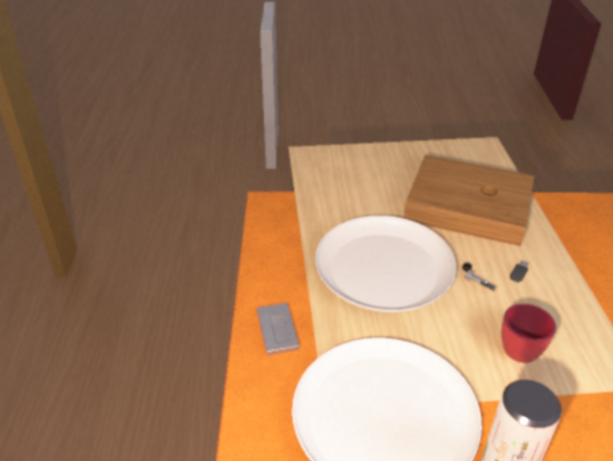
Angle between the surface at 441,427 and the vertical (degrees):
90
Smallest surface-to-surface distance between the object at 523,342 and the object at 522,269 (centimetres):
9.3
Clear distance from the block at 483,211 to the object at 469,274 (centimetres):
8.9
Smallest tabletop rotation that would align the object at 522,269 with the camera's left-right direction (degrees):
57
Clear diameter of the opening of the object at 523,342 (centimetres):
5.4
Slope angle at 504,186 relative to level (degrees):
1
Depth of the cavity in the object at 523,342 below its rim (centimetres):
4.3
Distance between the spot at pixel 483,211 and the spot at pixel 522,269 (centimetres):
10.6
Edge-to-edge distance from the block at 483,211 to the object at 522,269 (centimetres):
3.7
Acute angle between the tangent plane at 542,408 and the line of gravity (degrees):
90
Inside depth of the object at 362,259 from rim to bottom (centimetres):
1.9
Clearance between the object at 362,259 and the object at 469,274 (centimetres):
1.6
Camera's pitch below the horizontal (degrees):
40
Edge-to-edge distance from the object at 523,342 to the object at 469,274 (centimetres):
7.0
